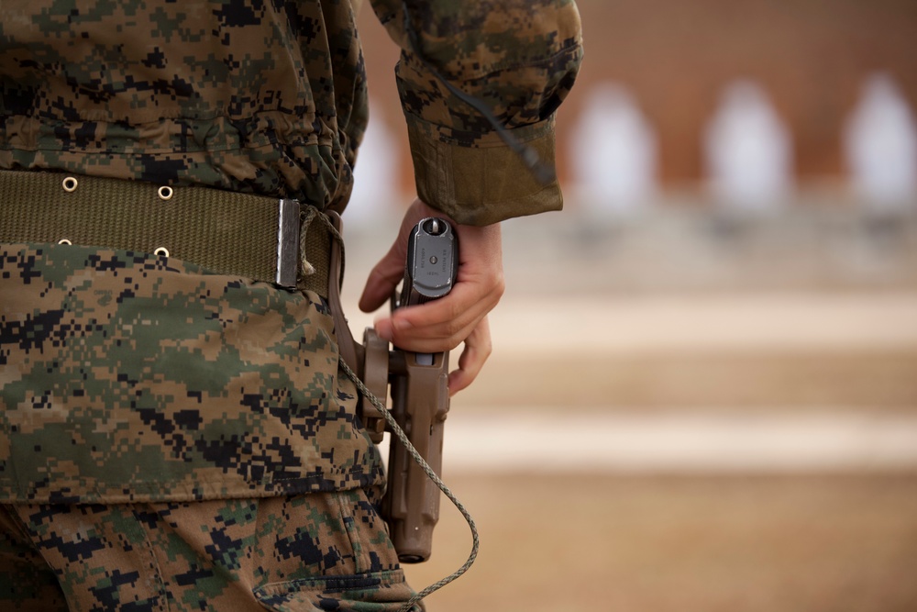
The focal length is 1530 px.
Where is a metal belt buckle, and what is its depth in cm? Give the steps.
Position in the image: (288, 242)
Opposite edges: (286, 286), (289, 200)
Span in pixels = √((289 − 286)² + (286 − 200)²) = 86 px
True span ≈ 5.4 cm
Distance from the camera = focal length × true span / span in pixels = 1530 × 5.4 / 86 = 96.1 cm
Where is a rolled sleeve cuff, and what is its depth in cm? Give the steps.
Position in the image: (482, 172)
Opposite edges: (414, 161), (559, 186)
Span in pixels = √((559 − 414)² + (186 − 161)²) = 147 px
True span ≈ 9.6 cm
Distance from the camera = focal length × true span / span in pixels = 1530 × 9.6 / 147 = 99.9 cm
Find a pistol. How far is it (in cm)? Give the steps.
Position in the image: (414, 396)
Opposite edges: (403, 561), (425, 220)
Span in pixels = √((425 − 403)² + (561 − 220)²) = 342 px
True span ≈ 23.5 cm
Distance from the camera = focal length × true span / span in pixels = 1530 × 23.5 / 342 = 105.1 cm
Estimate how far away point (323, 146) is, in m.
0.98
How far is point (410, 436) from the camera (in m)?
1.06
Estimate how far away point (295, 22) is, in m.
0.97
